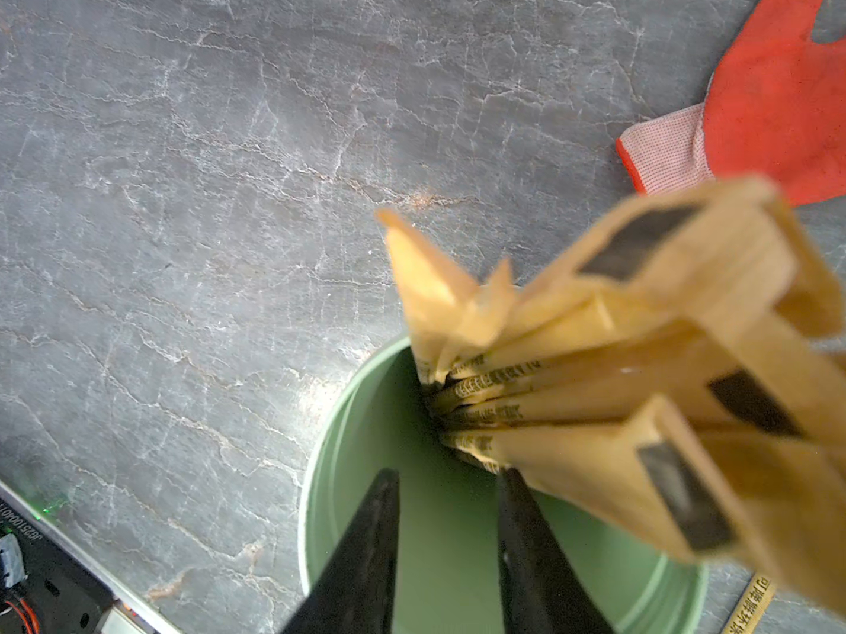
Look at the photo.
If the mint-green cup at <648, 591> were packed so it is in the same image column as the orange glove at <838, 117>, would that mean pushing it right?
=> Yes.
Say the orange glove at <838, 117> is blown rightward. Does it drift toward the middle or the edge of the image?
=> The edge.
